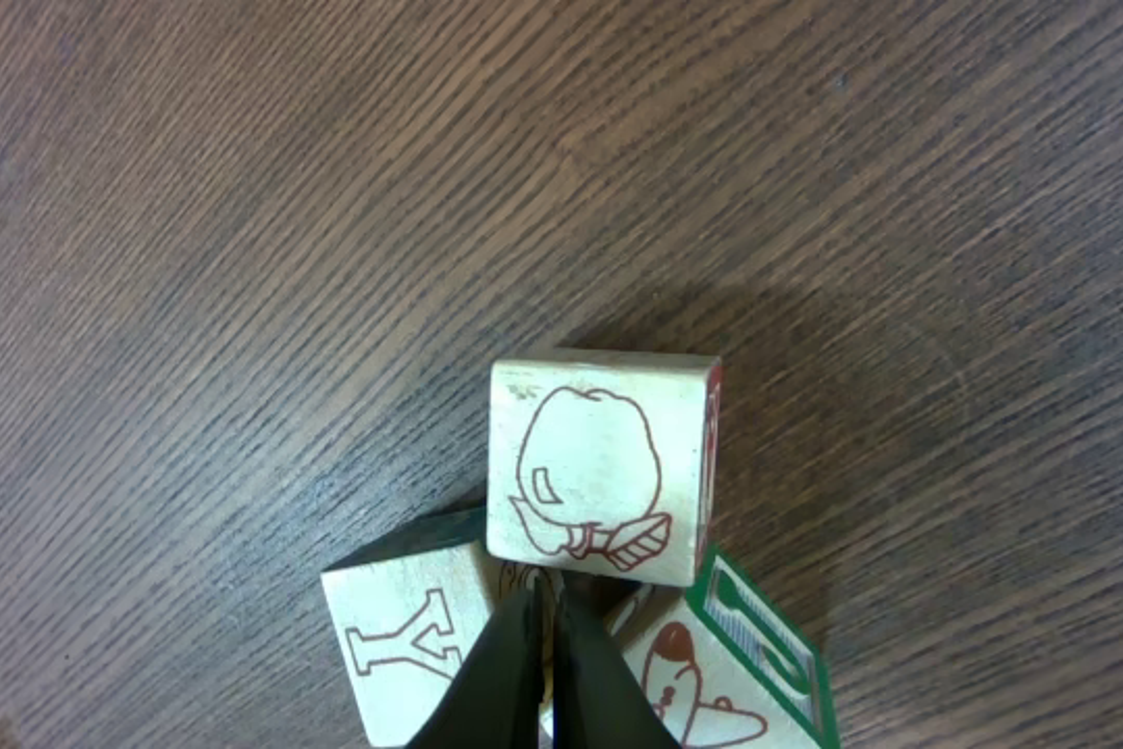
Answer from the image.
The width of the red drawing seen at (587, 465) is 0.8 in.
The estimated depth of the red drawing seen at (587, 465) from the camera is 3.6 in.
